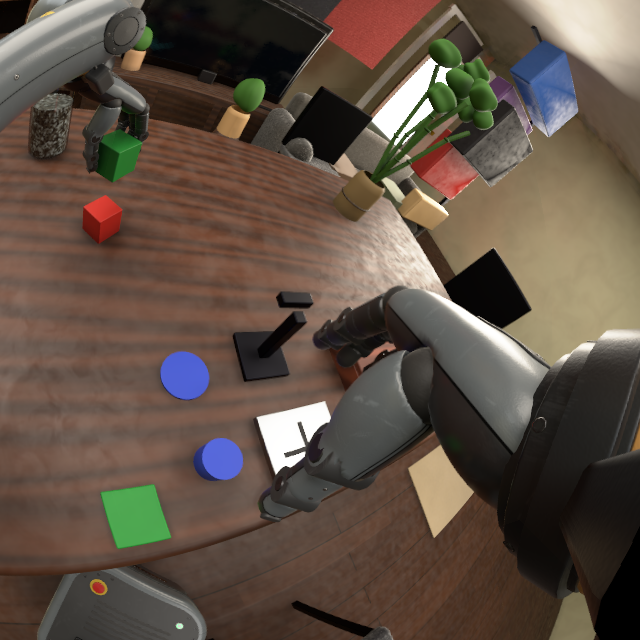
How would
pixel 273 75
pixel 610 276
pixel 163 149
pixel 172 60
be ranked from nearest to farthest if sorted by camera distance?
pixel 163 149
pixel 172 60
pixel 273 75
pixel 610 276

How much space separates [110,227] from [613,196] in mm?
4451

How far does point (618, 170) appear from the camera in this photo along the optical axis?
1.942 m

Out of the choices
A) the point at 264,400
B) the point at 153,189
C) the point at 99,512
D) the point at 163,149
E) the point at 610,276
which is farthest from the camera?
the point at 610,276

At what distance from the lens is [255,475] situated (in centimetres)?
35.9

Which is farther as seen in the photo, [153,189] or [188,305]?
[153,189]

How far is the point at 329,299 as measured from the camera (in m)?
0.649

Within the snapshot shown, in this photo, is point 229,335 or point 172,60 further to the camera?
point 172,60

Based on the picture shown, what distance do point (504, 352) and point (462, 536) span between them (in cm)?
221.8

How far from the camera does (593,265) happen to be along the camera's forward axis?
2.416 meters

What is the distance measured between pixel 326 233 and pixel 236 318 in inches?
16.69

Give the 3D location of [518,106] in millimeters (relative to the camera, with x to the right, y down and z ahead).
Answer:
(1569, -1688, 1528)

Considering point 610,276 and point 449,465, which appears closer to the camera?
point 449,465

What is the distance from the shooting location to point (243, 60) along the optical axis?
152.7cm

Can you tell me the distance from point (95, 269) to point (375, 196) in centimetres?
78.3

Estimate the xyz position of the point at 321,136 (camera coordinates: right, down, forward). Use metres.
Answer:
(0.009, -1.156, 1.619)

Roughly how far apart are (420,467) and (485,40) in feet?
17.992

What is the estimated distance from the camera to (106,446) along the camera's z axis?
0.865 ft

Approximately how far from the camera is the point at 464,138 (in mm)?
1760

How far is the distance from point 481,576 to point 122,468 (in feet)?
8.034

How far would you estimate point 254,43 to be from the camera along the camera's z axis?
4.671ft

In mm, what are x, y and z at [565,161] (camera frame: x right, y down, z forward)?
(3179, -2052, 2497)

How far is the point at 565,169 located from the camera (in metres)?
2.522
